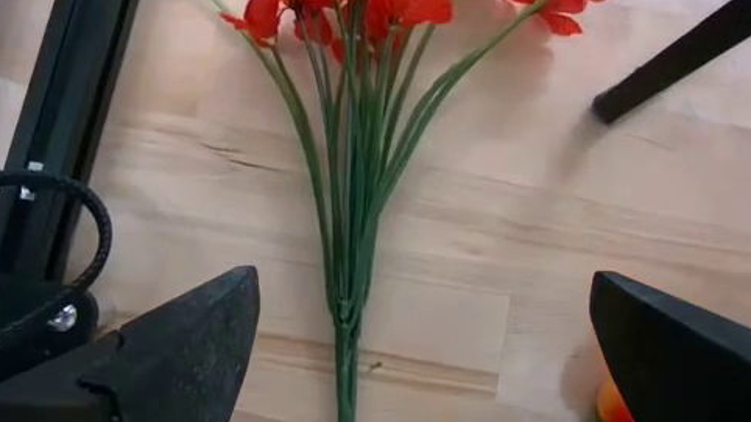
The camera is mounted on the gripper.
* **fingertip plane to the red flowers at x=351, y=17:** 11.4 centimetres.
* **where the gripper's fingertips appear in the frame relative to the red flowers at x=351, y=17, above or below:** Below.
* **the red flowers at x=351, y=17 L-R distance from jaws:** Left: 2.4 centimetres.
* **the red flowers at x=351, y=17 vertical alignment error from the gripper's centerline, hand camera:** Up: 5.8 centimetres.
